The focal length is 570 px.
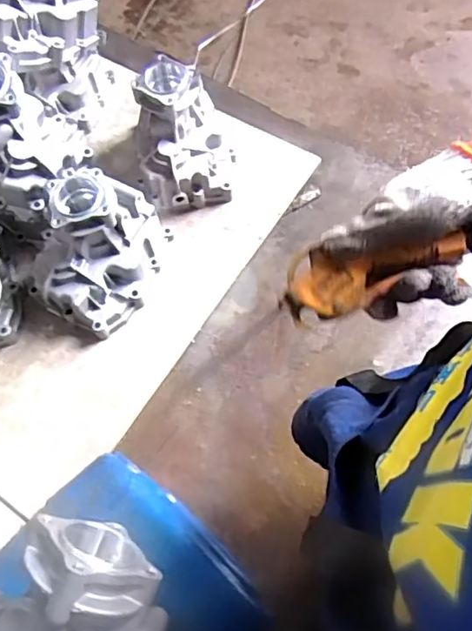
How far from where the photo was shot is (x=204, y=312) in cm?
97.9

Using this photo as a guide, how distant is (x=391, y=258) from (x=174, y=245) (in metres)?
0.647

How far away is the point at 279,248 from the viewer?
1.025 m

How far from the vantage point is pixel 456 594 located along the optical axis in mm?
189

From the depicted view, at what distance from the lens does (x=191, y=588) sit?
606mm

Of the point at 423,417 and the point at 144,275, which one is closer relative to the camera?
the point at 423,417

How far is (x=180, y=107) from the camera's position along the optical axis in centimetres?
92.3

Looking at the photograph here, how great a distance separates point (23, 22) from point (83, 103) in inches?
8.07

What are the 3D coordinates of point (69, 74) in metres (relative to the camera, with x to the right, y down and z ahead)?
(-0.321, -0.465, 1.060)

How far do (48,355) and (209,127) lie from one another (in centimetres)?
49.7

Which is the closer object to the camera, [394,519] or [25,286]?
[394,519]

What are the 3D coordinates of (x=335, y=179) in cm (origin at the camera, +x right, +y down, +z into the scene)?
(19.3, -26.2, 108.4)

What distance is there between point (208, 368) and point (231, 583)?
0.378 meters

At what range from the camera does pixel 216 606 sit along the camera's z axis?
61.8 cm

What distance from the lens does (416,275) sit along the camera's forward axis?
0.406 meters

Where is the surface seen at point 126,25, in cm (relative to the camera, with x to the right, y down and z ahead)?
(-36.3, -95.8, 180.7)

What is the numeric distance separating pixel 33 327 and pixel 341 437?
28.27 inches

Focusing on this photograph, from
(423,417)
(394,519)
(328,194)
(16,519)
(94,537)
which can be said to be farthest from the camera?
(328,194)

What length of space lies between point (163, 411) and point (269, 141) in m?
0.547

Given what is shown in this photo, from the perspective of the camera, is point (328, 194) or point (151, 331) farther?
point (328, 194)

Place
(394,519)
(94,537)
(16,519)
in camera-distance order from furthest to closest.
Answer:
(16,519) → (94,537) → (394,519)

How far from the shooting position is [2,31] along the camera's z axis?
0.896m

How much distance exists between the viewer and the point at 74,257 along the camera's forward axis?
0.895 meters
